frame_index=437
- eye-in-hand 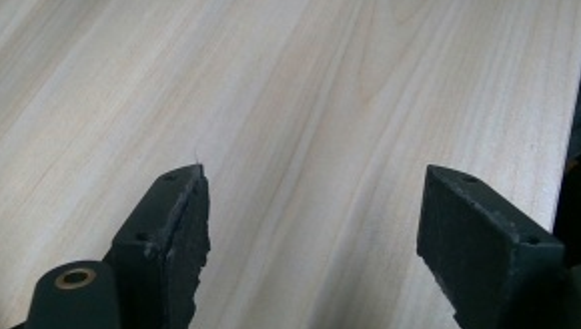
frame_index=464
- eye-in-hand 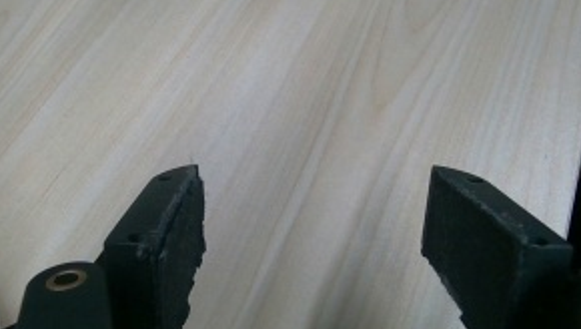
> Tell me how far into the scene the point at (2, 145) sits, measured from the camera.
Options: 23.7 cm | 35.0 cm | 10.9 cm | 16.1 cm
16.1 cm
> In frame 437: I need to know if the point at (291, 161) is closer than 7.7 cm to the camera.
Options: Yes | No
No
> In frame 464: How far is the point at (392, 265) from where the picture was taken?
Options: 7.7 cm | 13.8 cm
13.8 cm
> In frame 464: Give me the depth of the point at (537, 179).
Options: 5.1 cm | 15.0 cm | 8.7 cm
15.0 cm
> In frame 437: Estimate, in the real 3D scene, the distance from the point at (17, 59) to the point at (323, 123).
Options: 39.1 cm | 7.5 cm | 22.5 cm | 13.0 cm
13.0 cm
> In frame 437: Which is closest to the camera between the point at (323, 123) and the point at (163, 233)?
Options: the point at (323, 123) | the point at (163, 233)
the point at (163, 233)
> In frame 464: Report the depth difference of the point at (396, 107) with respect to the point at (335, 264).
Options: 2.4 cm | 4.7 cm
2.4 cm
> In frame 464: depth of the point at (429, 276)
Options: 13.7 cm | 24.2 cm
13.7 cm
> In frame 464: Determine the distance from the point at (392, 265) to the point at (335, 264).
1.8 cm
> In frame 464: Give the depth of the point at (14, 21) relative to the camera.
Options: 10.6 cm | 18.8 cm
18.8 cm
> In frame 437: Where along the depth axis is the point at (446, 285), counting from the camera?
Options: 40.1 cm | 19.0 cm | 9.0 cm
9.0 cm
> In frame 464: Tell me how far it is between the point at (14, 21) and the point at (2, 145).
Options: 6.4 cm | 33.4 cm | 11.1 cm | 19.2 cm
6.4 cm
